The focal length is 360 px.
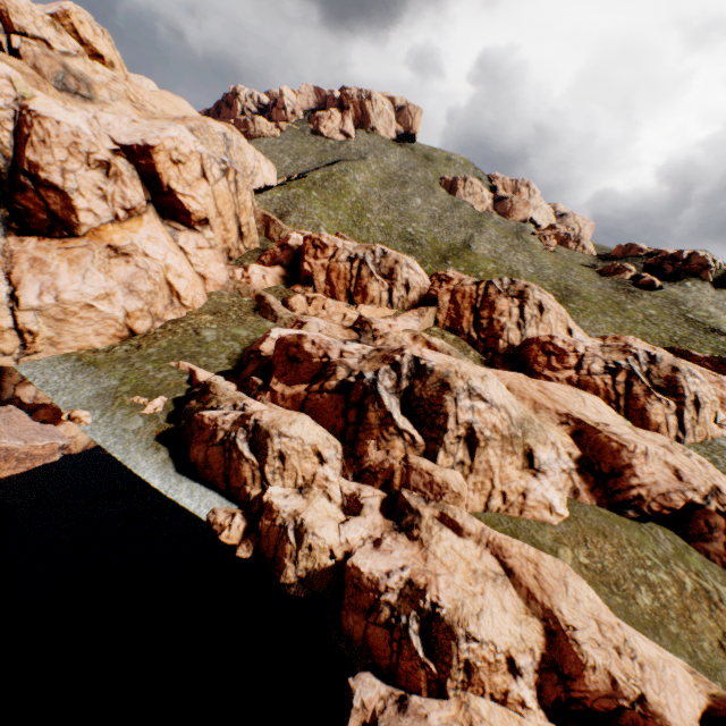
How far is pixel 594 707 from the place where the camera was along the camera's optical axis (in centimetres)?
1318

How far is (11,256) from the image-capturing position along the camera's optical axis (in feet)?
99.3

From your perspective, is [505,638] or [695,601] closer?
[505,638]

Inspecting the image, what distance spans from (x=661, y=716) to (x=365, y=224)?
72.6 meters

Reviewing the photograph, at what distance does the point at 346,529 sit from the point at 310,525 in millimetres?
1880

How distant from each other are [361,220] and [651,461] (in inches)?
2484

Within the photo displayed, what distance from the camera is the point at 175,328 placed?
32938 millimetres

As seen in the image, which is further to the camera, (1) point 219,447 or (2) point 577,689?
(1) point 219,447

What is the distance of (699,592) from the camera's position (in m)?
19.2

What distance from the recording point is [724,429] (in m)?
34.5

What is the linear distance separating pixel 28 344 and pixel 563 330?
51073 mm

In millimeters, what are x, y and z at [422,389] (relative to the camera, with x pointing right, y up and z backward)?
(3630, -1625, -22125)

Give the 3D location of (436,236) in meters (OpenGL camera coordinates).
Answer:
(14.87, 25.70, -73.75)

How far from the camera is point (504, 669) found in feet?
45.5

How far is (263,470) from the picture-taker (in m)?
19.3

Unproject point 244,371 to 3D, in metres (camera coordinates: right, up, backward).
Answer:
(-9.27, -0.67, -28.38)

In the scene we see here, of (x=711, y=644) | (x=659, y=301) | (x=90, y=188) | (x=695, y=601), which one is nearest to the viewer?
(x=711, y=644)

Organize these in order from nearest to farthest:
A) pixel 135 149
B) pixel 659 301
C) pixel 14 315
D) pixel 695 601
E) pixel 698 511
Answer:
pixel 695 601 → pixel 698 511 → pixel 14 315 → pixel 135 149 → pixel 659 301

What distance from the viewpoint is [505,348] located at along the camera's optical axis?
3881cm

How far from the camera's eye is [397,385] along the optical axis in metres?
22.3

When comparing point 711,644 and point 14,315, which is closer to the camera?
point 711,644

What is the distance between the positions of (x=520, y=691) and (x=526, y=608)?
9.27 ft

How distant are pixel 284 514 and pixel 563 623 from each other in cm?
1261
